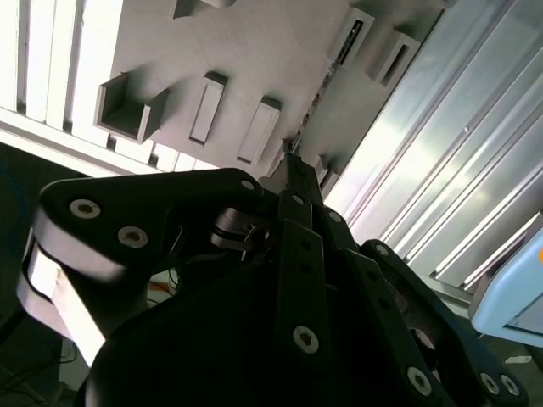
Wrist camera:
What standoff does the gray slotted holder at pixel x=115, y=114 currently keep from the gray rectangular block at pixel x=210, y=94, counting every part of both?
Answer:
0.02 meters.
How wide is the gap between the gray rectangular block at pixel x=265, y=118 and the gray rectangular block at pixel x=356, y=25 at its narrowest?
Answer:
0.05 meters.
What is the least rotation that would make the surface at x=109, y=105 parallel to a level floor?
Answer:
86°.
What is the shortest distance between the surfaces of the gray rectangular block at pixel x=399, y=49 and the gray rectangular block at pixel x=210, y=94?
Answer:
0.10 meters.
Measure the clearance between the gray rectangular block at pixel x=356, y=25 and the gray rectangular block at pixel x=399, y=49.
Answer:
0.02 meters.
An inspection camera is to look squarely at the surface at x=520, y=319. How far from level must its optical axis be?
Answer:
85°.
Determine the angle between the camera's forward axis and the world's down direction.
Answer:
33°.
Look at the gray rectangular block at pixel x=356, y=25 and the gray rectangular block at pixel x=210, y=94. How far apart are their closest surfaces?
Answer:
0.08 meters.
